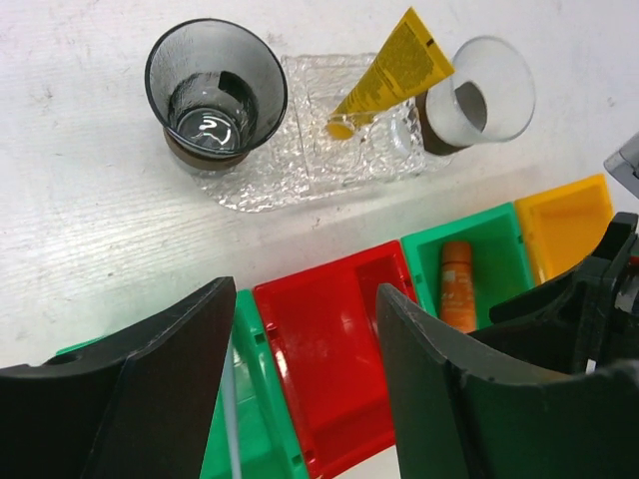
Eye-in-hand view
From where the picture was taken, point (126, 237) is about 0.312 metres away.
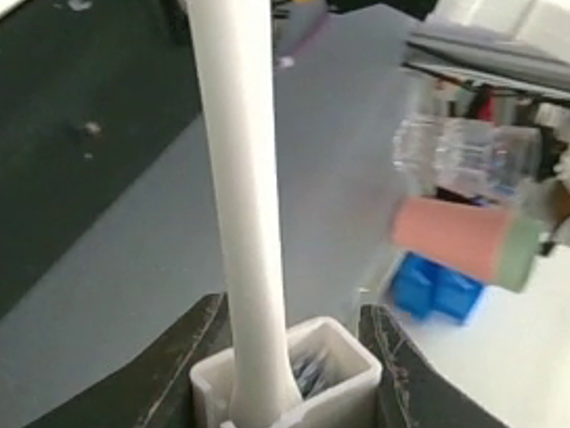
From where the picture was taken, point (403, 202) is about 0.988 metres away.
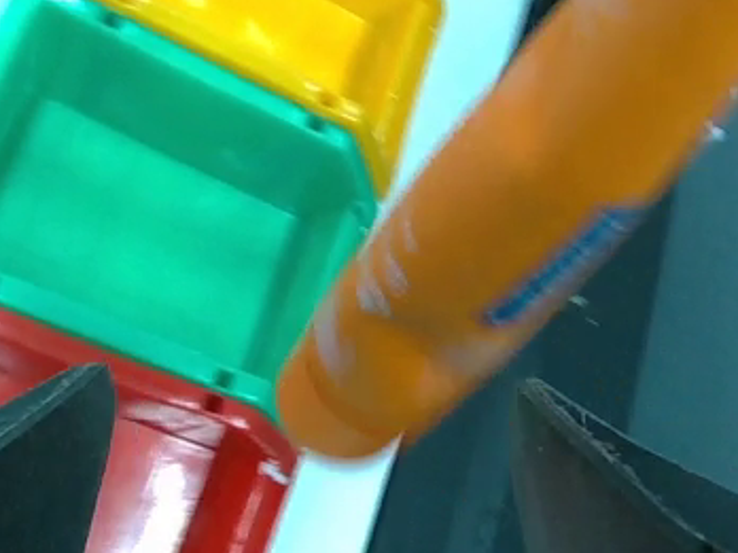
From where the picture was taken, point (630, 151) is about 0.084 metres away.
